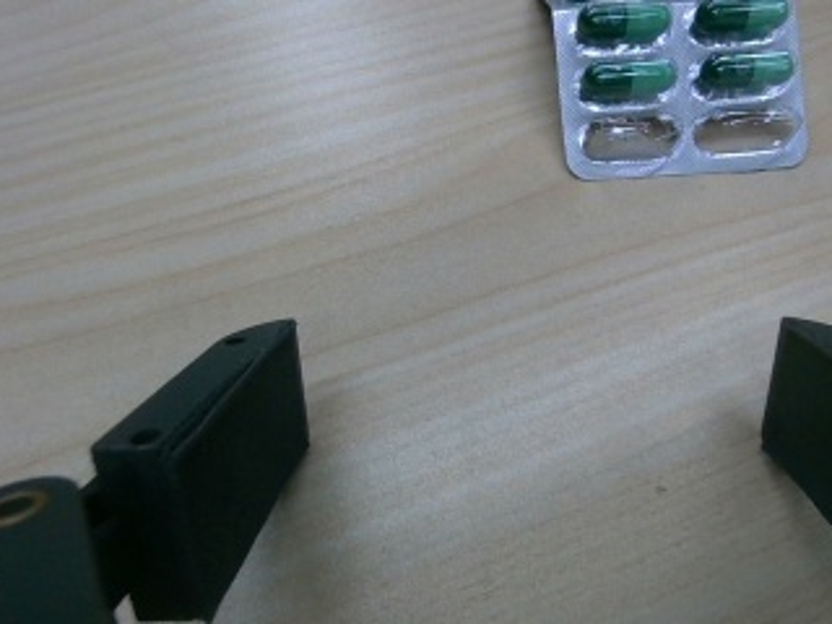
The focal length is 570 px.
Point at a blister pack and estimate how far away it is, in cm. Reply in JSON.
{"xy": [679, 71], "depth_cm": 13.0}
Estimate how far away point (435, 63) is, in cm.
14.9
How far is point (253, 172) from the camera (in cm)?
13.1
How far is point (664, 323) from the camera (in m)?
0.113
